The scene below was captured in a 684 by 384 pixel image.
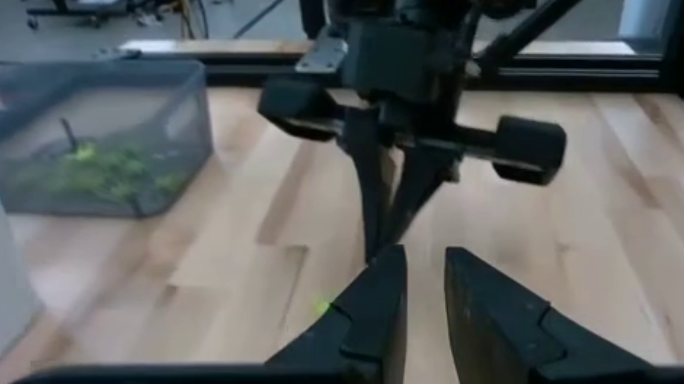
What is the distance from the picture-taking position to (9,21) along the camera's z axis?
4161mm

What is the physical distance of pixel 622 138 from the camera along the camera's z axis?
430 millimetres

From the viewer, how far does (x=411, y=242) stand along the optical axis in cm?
33.9

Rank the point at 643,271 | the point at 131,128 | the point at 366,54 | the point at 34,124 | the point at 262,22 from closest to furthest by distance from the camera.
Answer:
the point at 366,54, the point at 643,271, the point at 131,128, the point at 34,124, the point at 262,22

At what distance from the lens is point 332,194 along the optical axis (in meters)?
0.395

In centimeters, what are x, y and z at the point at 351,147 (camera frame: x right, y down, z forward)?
(0.6, -2.7, 28.5)

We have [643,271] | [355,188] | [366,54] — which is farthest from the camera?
[355,188]

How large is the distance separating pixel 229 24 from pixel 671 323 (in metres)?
3.707

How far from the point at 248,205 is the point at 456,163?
0.606 feet

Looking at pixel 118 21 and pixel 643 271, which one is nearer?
pixel 643 271

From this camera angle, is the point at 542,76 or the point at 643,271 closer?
the point at 643,271

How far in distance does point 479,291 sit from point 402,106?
0.655ft

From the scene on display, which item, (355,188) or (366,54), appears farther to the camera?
(355,188)

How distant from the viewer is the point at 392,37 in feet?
0.758

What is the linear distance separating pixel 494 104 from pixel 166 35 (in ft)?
11.706

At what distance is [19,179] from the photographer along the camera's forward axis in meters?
0.389

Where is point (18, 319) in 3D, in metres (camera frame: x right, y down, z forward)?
(-0.193, 0.076, 0.299)

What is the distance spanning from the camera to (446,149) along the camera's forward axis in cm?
26.8

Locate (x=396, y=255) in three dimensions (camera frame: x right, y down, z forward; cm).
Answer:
(1.2, 1.3, 10.0)

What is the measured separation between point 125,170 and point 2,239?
0.100 meters

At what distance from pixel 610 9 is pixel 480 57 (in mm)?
3280

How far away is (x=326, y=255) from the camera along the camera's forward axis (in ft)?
1.101

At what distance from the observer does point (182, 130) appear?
0.402m
